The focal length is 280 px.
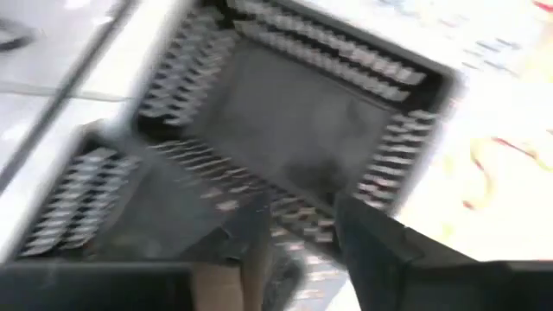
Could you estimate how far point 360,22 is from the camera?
1.084 ft

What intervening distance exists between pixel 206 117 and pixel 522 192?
36.3 cm

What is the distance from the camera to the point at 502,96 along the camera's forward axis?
11.94 inches

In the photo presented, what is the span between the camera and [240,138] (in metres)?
0.340

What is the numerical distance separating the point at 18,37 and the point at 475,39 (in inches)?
23.91

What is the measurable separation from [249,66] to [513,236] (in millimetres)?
349

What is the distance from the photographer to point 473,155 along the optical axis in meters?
0.305

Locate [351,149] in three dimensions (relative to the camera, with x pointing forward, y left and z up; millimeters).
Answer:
(320, -83, 9)

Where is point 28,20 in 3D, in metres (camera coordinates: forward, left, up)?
(0.404, 0.365, 0.201)

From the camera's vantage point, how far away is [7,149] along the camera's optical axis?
1.322 feet

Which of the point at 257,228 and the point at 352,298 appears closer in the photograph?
the point at 257,228

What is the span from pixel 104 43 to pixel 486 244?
54.0 cm

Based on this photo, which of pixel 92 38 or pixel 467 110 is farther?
pixel 92 38

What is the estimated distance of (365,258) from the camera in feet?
0.253

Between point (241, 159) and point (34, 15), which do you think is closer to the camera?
point (241, 159)

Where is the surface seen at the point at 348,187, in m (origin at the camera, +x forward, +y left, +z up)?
(0.318, -0.079, -0.034)

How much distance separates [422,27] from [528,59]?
116 millimetres

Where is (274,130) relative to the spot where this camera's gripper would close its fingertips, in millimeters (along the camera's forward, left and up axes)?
(226, 15, 53)

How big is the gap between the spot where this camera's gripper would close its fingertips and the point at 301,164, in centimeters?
22.0

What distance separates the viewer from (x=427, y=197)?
0.310 m

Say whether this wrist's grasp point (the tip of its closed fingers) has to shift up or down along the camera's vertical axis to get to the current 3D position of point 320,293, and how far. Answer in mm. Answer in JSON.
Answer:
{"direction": "down", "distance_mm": 138}

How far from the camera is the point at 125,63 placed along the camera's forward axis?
1.256 ft

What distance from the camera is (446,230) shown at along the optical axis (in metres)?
0.306

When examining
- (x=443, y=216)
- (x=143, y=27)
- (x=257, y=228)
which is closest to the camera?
(x=257, y=228)

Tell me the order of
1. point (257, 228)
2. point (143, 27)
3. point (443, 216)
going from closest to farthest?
point (257, 228)
point (443, 216)
point (143, 27)

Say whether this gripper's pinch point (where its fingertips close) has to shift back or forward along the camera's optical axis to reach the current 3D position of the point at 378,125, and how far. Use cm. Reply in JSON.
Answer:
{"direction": "forward", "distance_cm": 20.6}
